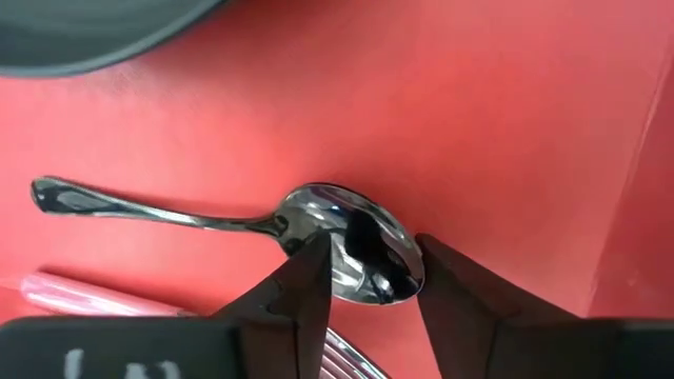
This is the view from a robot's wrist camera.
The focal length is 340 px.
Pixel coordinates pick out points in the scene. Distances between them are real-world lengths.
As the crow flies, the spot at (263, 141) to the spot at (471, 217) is 0.07 m.
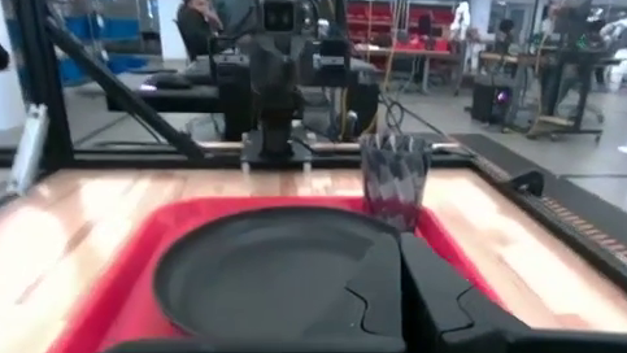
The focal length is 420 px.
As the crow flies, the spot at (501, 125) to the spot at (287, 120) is 4.56 m.
